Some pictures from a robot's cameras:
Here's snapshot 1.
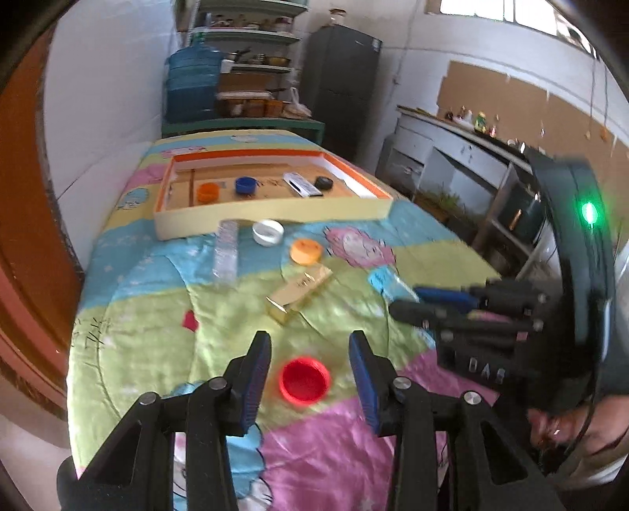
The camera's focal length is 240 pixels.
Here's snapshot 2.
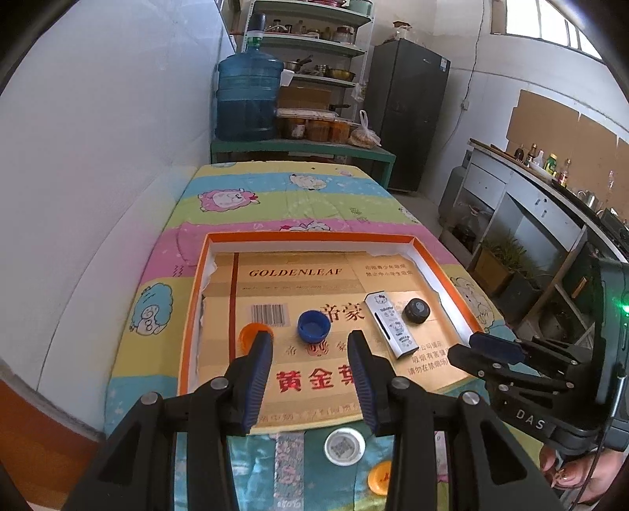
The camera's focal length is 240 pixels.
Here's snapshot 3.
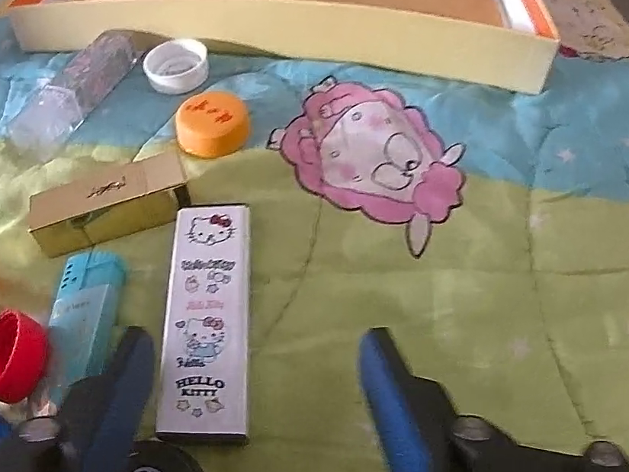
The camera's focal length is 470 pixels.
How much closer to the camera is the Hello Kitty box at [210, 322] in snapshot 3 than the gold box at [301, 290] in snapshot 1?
4.4 cm.

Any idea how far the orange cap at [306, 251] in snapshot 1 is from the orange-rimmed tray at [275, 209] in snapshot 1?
6.5 cm.

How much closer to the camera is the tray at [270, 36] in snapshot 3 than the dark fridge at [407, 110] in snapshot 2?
135.1 cm.

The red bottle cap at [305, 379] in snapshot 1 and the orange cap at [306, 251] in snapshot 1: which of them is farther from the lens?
The orange cap.

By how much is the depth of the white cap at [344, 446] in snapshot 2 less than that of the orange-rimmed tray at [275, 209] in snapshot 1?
10.4 cm.

